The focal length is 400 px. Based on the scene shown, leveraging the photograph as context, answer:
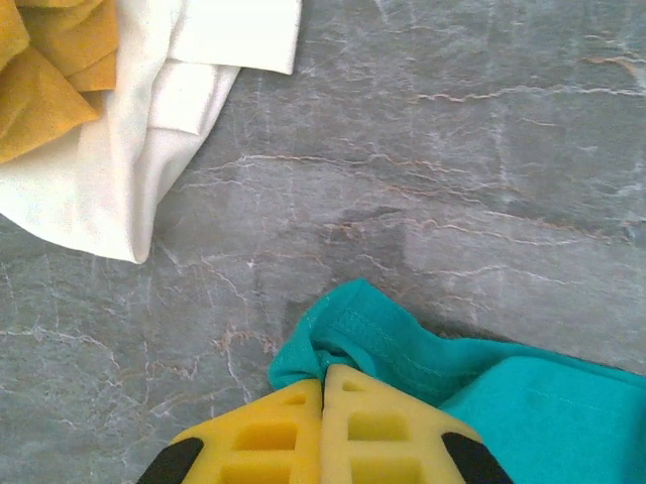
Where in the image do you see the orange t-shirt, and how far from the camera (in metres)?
[50, 81], 0.110 metres

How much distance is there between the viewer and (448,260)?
0.423ft

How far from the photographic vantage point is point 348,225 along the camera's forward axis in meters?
0.13

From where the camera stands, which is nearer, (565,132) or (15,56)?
(15,56)

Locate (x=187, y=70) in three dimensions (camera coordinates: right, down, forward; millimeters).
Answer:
(-42, -56, 127)

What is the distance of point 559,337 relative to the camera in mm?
126

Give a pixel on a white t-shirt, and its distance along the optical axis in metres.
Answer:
(131, 151), 0.123 metres

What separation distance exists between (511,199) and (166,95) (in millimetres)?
116

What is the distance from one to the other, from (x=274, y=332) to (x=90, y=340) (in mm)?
68

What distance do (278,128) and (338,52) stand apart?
1.27 inches

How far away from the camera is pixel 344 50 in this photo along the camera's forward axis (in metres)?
0.13

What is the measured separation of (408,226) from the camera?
0.13m

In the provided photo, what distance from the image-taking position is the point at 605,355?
0.407ft

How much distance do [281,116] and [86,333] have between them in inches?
4.10

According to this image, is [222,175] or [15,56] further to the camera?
[222,175]

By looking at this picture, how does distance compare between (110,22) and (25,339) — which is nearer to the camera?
(110,22)

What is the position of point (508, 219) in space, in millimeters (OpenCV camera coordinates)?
(61, -8, 127)

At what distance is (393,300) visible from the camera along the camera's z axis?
0.426 feet

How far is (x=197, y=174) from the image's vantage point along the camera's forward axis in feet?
0.45
